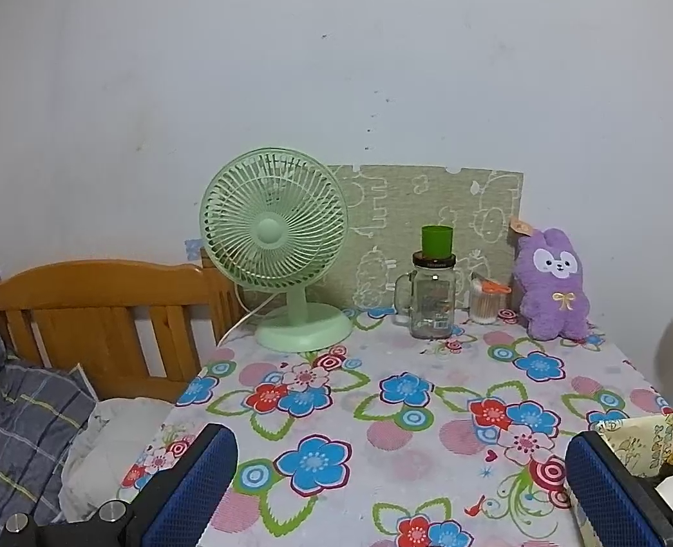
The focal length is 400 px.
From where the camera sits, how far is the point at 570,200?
2.253ft

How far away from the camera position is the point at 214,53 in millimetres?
681

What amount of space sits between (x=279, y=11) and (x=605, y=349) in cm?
87.3

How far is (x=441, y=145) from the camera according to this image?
0.696m

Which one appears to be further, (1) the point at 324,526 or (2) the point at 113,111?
(2) the point at 113,111

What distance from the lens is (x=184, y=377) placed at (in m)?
0.873

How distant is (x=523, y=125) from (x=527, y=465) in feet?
1.970

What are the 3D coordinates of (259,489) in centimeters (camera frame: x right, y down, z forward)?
(-8.6, 21.5, 35.8)

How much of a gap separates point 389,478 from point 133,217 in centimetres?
74.7

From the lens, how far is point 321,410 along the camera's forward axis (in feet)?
1.596

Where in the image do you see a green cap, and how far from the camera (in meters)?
[436,241], 0.620 meters

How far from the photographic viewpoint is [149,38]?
67.6cm

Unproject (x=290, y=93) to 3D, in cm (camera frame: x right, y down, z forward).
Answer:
(-9.6, -34.1, 69.6)

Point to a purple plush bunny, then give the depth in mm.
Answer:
(553, 287), 620 mm

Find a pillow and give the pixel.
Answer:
[9, 412]

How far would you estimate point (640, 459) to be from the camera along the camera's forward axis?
261 mm

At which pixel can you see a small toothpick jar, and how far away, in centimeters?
(485, 303), 68.9 centimeters

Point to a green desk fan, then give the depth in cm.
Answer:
[283, 251], 55.2 cm

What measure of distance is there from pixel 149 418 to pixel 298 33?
0.735 meters

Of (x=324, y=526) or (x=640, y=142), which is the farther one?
(x=640, y=142)

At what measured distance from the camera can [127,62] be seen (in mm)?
694

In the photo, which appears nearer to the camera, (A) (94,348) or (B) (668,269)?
(B) (668,269)
